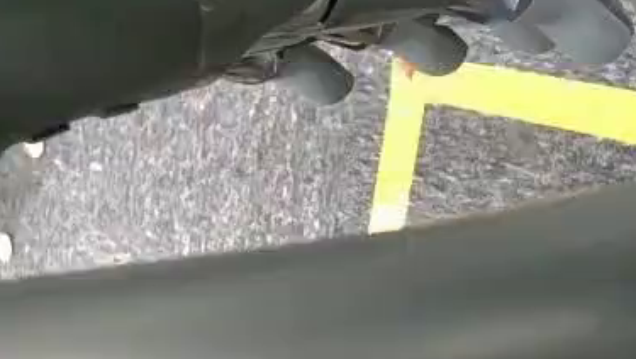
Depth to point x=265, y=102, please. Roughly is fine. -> 851 millimeters
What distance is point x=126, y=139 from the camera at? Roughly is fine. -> 1008 millimeters
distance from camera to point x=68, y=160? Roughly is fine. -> 1090 millimeters
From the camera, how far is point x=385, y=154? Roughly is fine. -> 748 millimeters
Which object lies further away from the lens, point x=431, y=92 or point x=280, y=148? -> point x=280, y=148
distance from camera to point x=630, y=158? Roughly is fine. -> 578 millimeters
